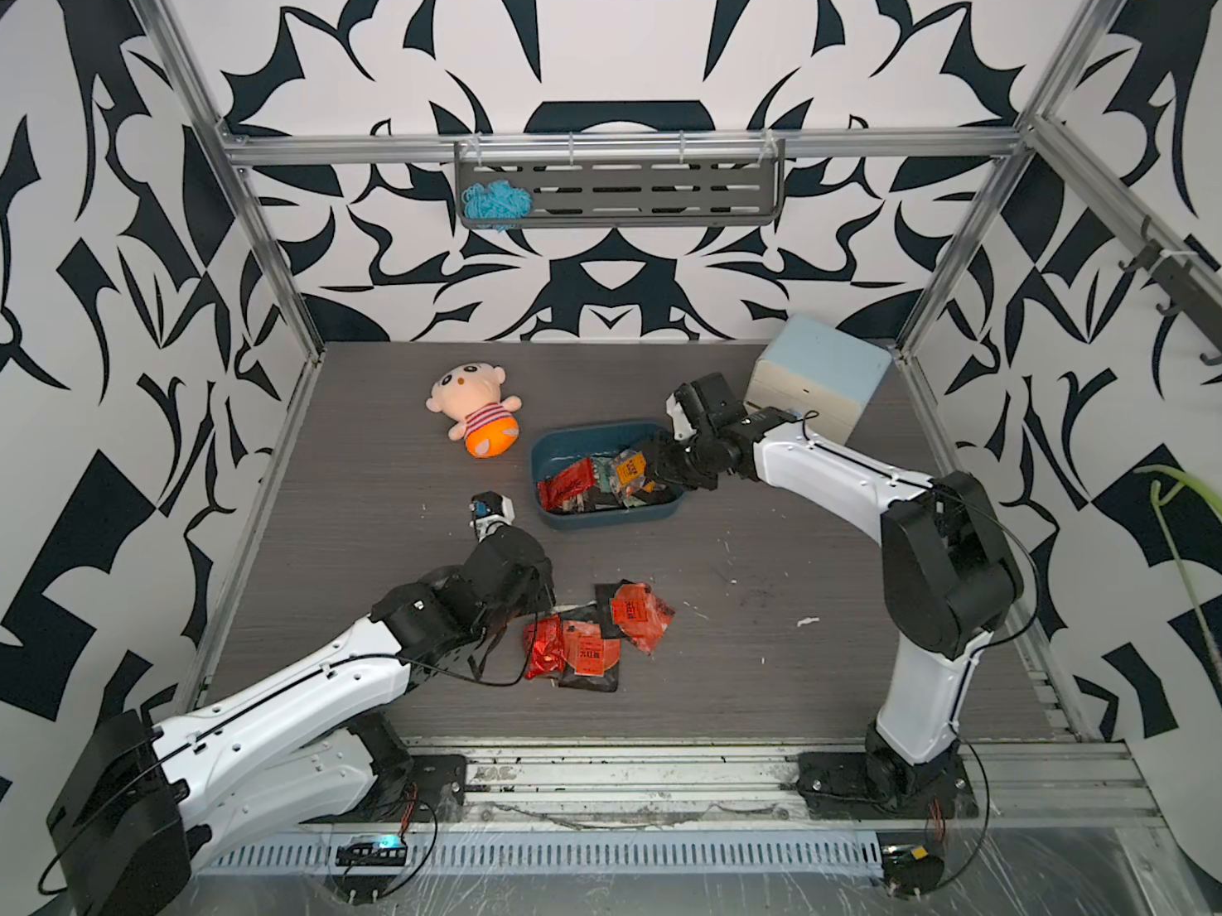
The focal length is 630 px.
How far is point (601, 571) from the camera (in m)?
0.935
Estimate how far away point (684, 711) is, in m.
0.810
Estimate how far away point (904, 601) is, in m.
0.524
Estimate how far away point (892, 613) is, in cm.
54.5
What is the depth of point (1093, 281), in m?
0.826
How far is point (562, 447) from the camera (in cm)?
102.5
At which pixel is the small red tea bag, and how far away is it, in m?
(564, 491), 0.984 m
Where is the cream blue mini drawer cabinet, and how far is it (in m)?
(833, 373), 1.007 m
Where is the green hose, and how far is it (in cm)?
(1157, 488), 72.1 cm
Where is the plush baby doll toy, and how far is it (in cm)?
(470, 392), 104.7 cm
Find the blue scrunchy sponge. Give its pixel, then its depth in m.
(496, 201), 0.920 m
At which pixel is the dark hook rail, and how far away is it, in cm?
(1176, 275), 68.3 cm
